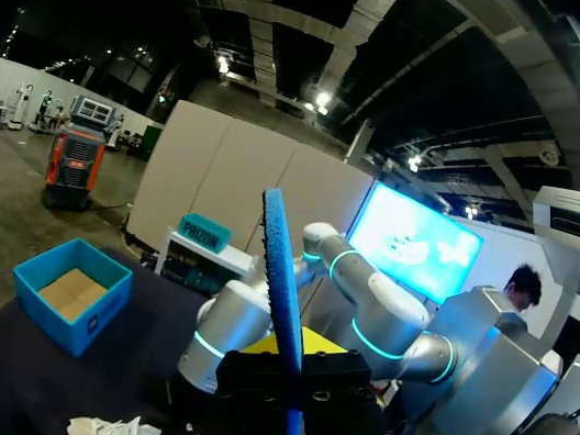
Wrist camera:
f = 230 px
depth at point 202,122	2.30 meters
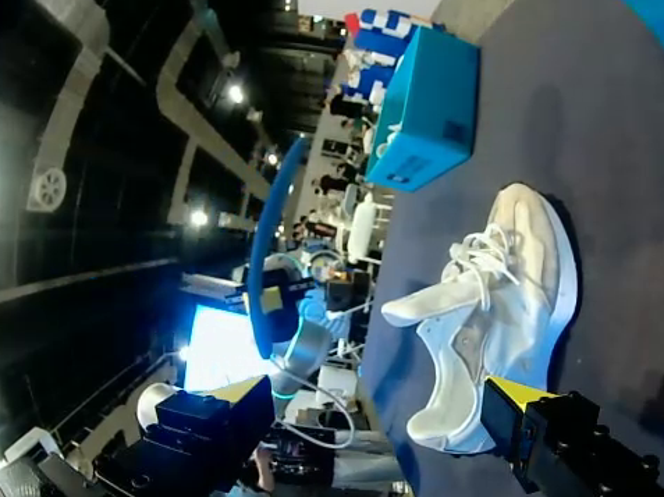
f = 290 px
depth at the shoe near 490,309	0.21 meters
